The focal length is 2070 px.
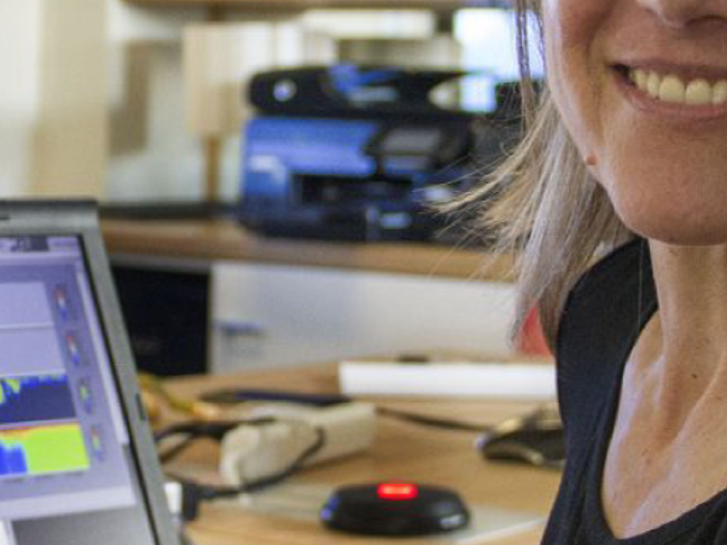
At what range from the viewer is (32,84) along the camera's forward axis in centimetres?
522

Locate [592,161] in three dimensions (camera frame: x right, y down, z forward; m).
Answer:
(0.12, -0.06, 1.11)

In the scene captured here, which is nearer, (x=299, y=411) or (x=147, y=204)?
(x=299, y=411)

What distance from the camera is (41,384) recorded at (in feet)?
4.49

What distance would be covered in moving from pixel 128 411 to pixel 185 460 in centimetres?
67

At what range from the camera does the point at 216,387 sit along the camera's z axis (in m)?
2.50

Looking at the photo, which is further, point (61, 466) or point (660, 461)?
point (61, 466)

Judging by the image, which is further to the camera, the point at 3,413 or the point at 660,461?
the point at 3,413

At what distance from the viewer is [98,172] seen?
16.9 feet

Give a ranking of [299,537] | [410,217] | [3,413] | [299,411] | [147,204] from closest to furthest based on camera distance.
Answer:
1. [3,413]
2. [299,537]
3. [299,411]
4. [410,217]
5. [147,204]

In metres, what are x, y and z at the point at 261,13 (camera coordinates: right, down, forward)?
(-0.27, -0.68, 5.43)

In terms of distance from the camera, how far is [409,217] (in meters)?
4.30

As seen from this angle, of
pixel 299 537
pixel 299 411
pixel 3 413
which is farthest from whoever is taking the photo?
pixel 299 411

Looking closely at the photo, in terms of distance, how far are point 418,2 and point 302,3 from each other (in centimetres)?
54

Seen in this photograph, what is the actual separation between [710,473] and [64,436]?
51cm

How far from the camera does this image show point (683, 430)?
1097 mm

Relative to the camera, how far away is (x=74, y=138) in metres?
5.18

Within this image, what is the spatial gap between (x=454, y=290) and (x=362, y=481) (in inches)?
84.3

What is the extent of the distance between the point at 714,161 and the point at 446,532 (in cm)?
89

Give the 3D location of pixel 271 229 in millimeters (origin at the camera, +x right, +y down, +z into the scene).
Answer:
(-202, -93, 4511)

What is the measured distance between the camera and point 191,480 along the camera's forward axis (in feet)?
6.48

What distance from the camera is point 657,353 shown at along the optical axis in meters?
1.21

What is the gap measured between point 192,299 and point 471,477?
2.70 meters
